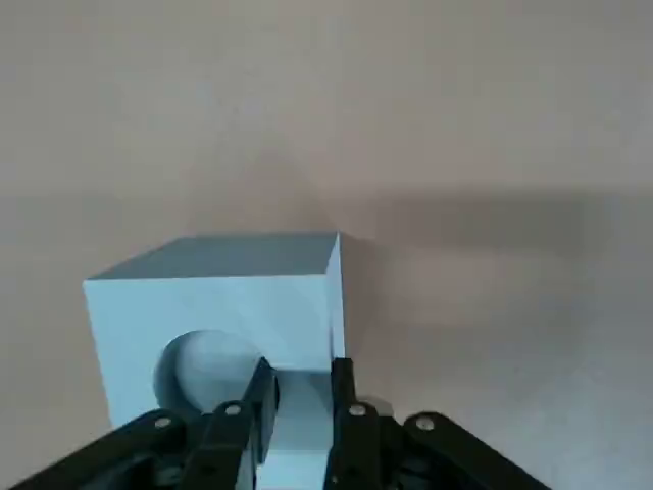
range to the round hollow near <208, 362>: 0.16 m.
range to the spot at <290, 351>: 0.14 m.
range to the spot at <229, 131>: 0.20 m.
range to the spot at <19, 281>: 0.24 m.
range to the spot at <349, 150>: 0.20 m.
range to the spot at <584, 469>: 0.22 m.
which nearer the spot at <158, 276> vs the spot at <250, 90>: The spot at <158, 276>.
